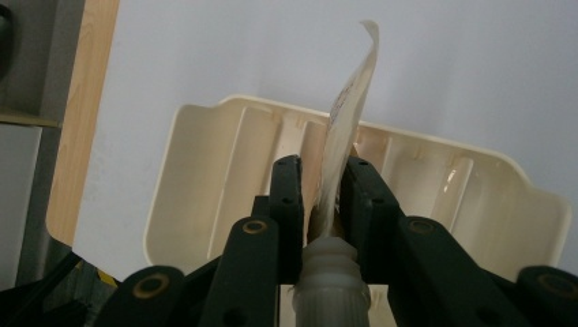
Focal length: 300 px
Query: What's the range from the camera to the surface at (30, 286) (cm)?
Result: 113.7 cm
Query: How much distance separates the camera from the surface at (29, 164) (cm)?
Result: 117.6 cm
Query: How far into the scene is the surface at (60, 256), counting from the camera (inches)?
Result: 50.1 in
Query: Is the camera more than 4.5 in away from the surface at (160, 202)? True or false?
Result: True
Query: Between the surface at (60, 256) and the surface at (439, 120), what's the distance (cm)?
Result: 158.1 cm
